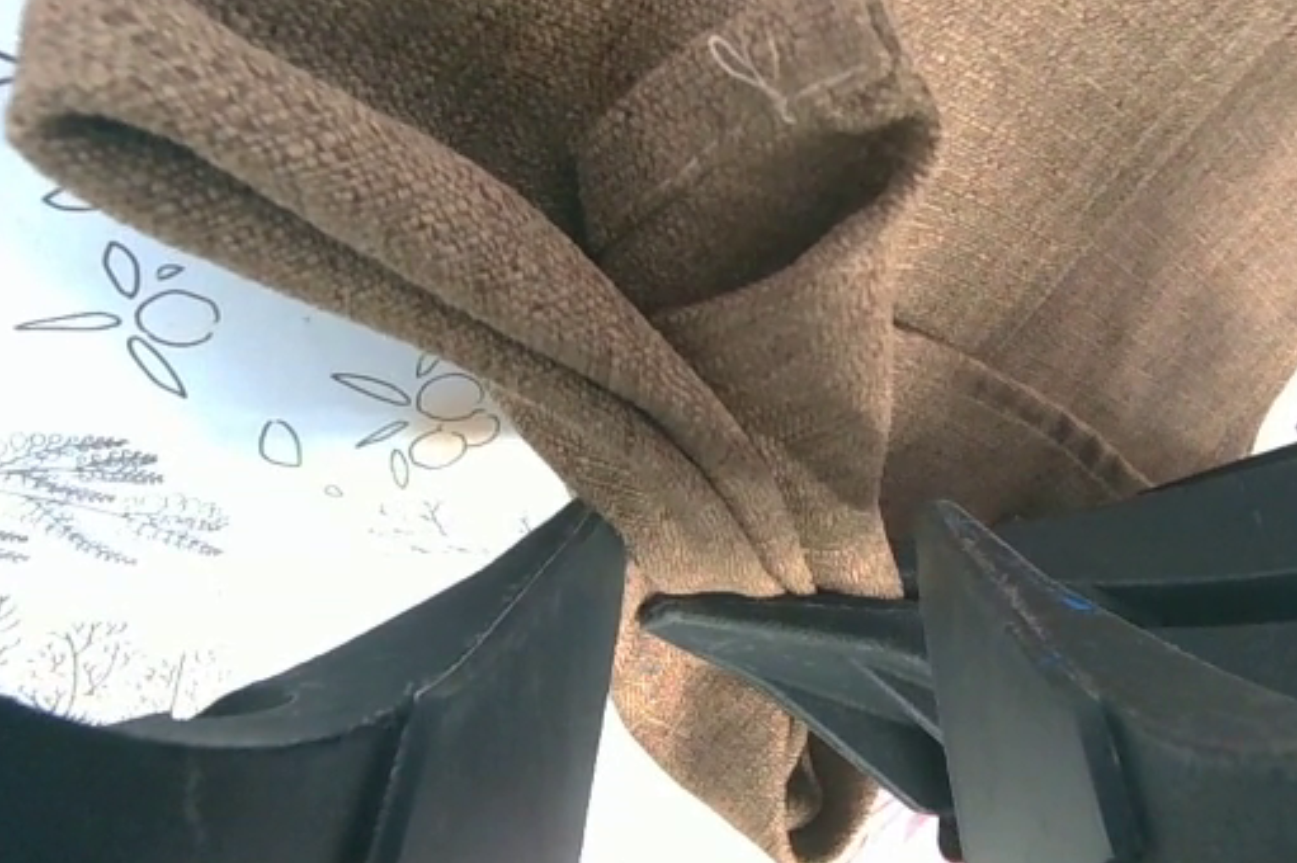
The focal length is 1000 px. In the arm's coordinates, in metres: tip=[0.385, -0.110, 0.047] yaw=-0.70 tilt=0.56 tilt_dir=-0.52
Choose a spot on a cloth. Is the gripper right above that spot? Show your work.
Cloth: pixel (663, 16)
Where the gripper would land: (767, 520)
Gap right in the picture: about -0.003 m
Gap up in the picture: about 0.072 m
Picture right, in the arm's axes = (cos(yaw), sin(yaw)) = (cos(-0.70), sin(-0.70)) = (0.765, -0.644)
Picture up, in the arm's axes = (-sin(yaw), cos(yaw)) = (0.644, 0.765)
Move = gap right * picture right + gap up * picture up = -0.003 * (0.765, -0.644) + 0.072 * (0.644, 0.765) = (0.044, 0.057) m
Target = tip + move = (0.385, -0.110) + (0.044, 0.057) = (0.429, -0.053) m
Length of the move = sqrt(0.044^2 + 0.057^2) = 0.072 m
Lined up (within 0.02 m)? 0.072 >= 0.02, so no
